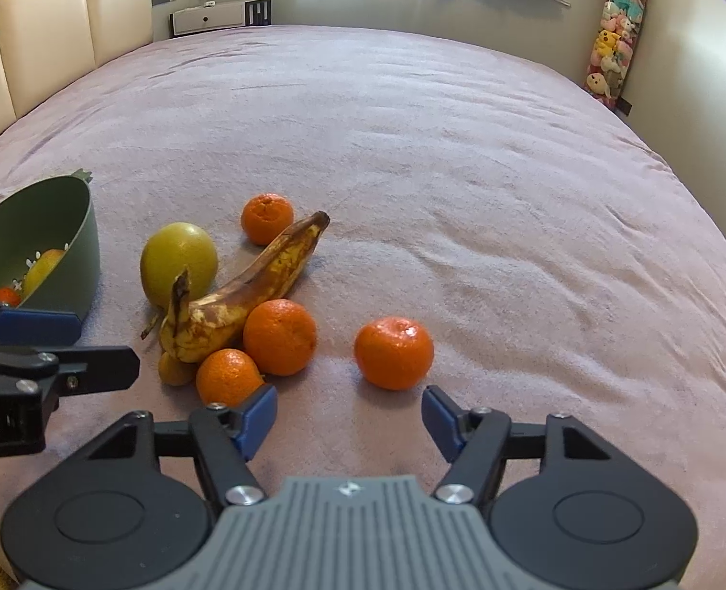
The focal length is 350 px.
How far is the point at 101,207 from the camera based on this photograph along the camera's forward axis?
332 millimetres

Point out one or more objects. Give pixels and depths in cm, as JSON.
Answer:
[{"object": "lone mandarin", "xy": [394, 353], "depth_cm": 20.5}]

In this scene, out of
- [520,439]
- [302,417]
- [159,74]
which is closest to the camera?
[520,439]

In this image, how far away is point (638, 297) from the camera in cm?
29.4

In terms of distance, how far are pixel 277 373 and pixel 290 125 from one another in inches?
15.32

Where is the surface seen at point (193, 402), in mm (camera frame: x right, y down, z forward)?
(-108, 68, 205)

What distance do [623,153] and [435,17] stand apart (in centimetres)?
172.7

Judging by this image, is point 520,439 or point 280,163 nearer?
point 520,439

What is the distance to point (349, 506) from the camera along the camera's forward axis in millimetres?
50

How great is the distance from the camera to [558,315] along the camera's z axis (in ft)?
0.883

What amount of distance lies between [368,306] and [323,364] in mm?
57

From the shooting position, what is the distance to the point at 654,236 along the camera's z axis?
0.380m

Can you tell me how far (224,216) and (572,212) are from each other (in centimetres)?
39.1

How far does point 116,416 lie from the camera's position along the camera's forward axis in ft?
0.624

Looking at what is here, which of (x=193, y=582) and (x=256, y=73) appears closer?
(x=193, y=582)

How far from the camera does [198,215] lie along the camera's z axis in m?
0.324

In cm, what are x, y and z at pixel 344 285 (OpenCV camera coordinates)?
(-1.4, -0.7, 27.5)

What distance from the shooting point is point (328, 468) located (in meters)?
0.187
